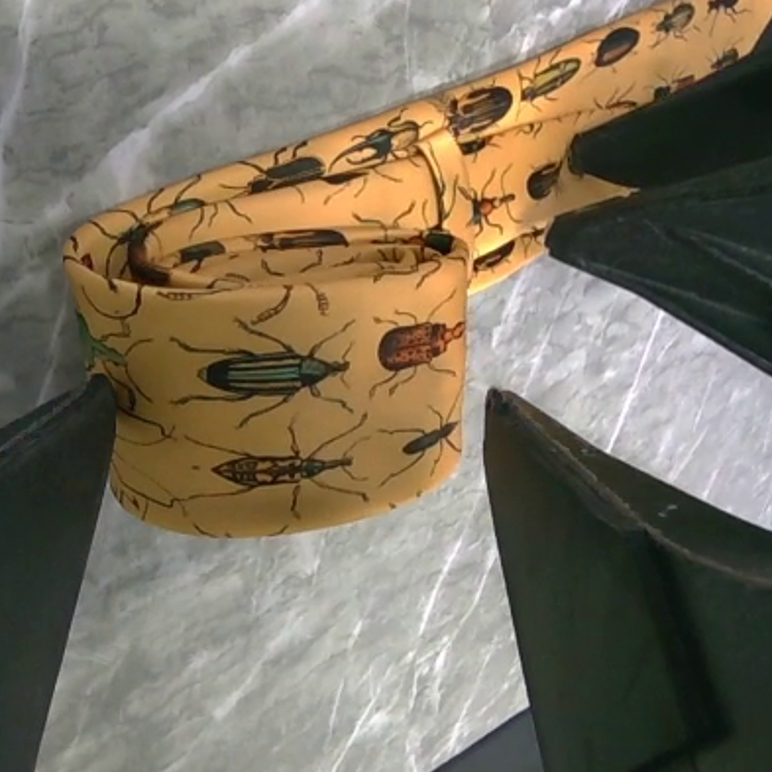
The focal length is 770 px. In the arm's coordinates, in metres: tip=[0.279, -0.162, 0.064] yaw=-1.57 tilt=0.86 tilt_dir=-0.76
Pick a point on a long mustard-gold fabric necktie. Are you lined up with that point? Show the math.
Long mustard-gold fabric necktie: at (272, 301)
Where the gripper would land, going straight down: (296, 402)
Offset right in the picture ≈ -0.005 m
Offset up in the picture ≈ 0.021 m
Picture right, in the arm's axes = (cos(yaw), sin(yaw)) = (cos(-1.57), sin(-1.57)) = (0.001, -1.000)
Picture up, in the arm's axes = (-sin(yaw), cos(yaw)) = (1.000, 0.001)
Move = offset right × picture right + offset up × picture up = -0.005 × (0.001, -1.000) + 0.021 × (1.000, 0.001) = (0.021, 0.005) m
Target = tip + move = (0.279, -0.162) + (0.021, 0.005) = (0.300, -0.157) m
Length of the move = √(0.021² + 0.005²) = 0.022 m
Lined up (within 0.02 m)? 0.022 ≥ 0.02, so no
